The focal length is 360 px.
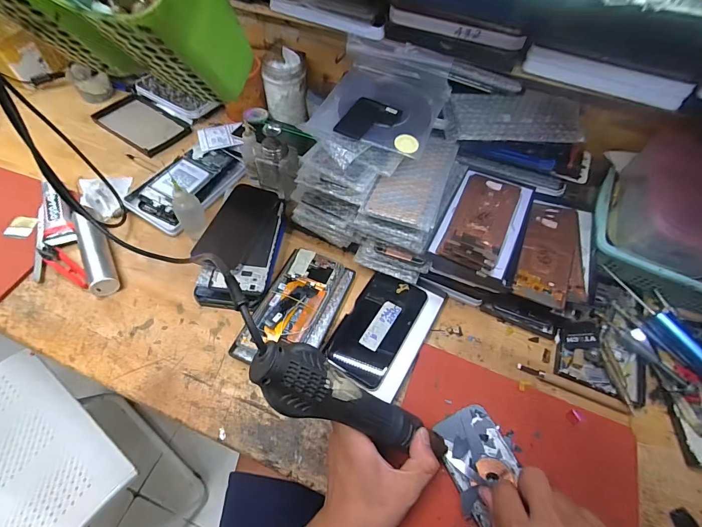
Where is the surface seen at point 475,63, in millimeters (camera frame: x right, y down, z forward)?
(161, -258, 459)

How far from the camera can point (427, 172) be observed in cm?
45.7

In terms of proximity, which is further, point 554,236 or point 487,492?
point 554,236

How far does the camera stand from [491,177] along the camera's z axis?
50.3cm

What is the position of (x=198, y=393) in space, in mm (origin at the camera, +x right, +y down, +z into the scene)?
(-177, 151, 412)

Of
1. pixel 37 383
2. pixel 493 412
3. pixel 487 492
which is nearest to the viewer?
pixel 487 492

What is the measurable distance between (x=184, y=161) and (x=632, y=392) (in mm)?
701

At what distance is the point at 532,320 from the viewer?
46.6cm

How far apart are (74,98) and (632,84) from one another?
90.1cm

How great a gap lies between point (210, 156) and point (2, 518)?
667 millimetres

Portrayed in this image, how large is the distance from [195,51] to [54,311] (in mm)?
403

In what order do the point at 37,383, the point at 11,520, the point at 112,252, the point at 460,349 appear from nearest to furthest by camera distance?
the point at 460,349 < the point at 112,252 < the point at 11,520 < the point at 37,383

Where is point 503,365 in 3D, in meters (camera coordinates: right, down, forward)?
(0.188, 0.126, 0.440)

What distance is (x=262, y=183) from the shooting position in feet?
1.862

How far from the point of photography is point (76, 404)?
658 millimetres

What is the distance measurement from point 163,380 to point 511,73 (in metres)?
0.569

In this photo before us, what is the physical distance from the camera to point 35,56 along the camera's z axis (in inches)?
27.35

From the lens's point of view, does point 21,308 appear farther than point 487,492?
Yes

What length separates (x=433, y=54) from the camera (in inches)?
17.99

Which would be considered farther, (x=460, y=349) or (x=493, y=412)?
(x=460, y=349)

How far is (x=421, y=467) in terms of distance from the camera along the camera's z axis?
30.5 cm

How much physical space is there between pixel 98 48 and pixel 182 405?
1.176ft

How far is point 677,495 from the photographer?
0.364 m
